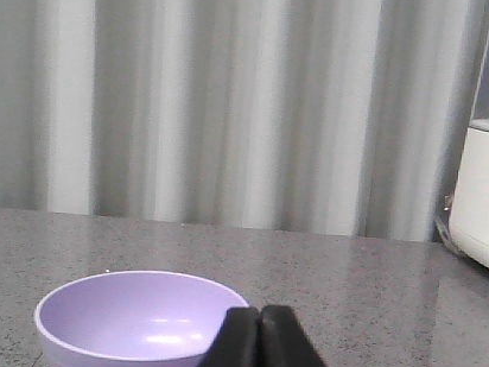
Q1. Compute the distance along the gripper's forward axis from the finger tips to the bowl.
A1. About 258 mm.

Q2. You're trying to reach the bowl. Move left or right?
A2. Left.

